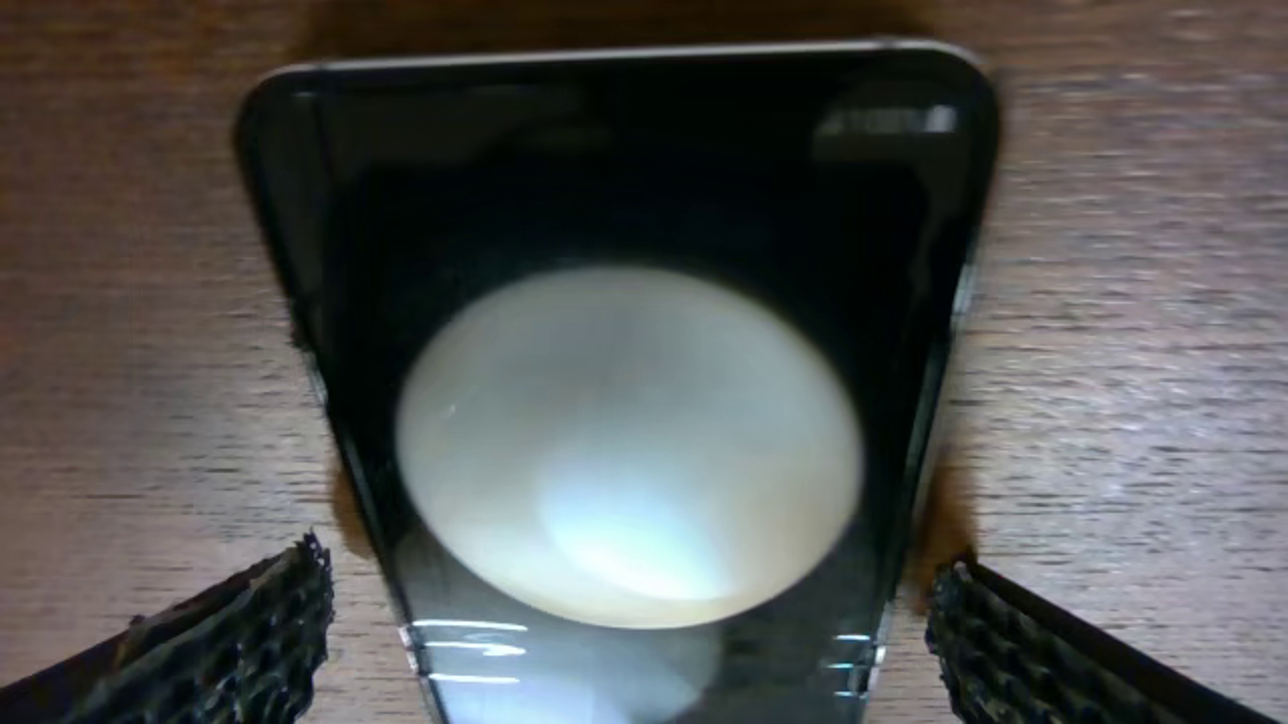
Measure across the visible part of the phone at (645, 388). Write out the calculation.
Physical size ~ 7.9 cm
Opposite edges: (323, 402), (942, 377)
Size in pixels = sqrt((942 - 323)**2 + (402 - 377)**2) = 620 px
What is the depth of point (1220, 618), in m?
0.097
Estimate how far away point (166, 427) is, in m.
0.094
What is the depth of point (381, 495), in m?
0.093
